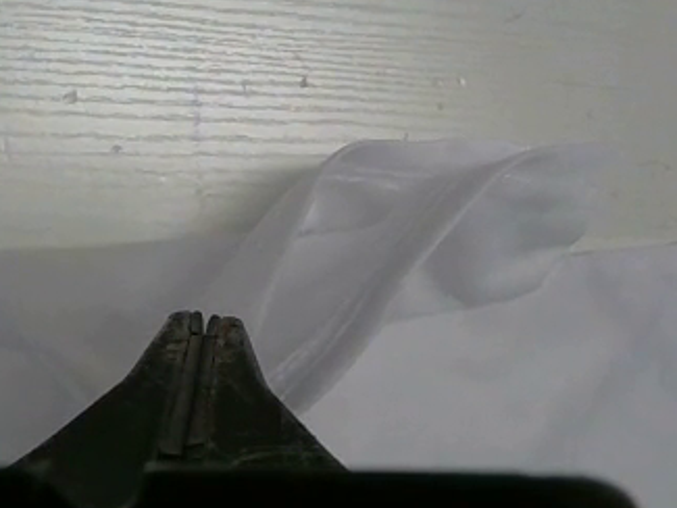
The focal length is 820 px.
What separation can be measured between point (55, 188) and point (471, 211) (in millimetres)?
123

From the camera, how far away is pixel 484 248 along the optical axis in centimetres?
25.8

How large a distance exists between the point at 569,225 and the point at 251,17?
118mm

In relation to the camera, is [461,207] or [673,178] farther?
[673,178]

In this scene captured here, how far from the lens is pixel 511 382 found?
271mm

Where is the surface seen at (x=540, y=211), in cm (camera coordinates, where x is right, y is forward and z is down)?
(6.1, 26.1, -1.3)

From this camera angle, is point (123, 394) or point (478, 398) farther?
point (478, 398)

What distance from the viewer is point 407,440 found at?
0.862ft

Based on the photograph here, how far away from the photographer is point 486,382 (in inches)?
10.56

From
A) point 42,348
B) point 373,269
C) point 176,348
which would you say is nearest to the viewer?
point 176,348

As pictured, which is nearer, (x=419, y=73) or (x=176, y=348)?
(x=176, y=348)

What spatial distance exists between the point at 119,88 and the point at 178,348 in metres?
0.13

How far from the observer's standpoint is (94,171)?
0.23 m

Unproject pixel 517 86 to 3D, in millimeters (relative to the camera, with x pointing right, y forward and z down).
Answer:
(55, 261, -52)

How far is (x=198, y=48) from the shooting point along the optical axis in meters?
0.23

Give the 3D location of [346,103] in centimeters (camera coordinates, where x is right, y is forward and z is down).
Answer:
(0.2, 24.6, -4.5)

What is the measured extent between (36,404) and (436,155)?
14.1cm

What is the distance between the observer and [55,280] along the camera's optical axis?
0.23 metres

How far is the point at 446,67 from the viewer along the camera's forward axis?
0.25 meters

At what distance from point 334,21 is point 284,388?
110 mm

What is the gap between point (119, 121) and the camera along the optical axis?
228 millimetres

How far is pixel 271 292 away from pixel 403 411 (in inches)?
2.28

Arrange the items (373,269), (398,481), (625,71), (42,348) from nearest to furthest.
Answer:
(398,481) < (42,348) < (373,269) < (625,71)
